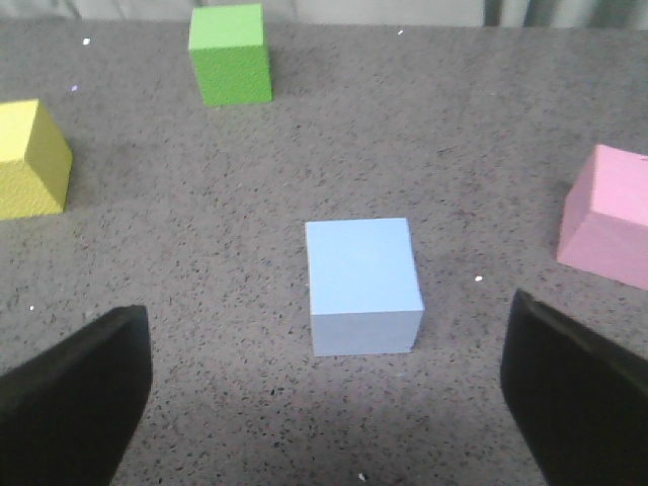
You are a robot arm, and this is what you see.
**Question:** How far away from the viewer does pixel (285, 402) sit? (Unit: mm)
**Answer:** 290 millimeters

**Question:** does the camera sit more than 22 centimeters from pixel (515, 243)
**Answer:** yes

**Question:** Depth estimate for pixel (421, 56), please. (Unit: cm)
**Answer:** 48.3 centimeters

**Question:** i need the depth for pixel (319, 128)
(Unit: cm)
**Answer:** 42.5 centimeters

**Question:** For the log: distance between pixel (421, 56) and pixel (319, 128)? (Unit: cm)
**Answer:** 13.9 centimeters

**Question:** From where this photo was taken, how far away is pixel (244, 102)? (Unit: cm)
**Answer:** 44.5 centimeters

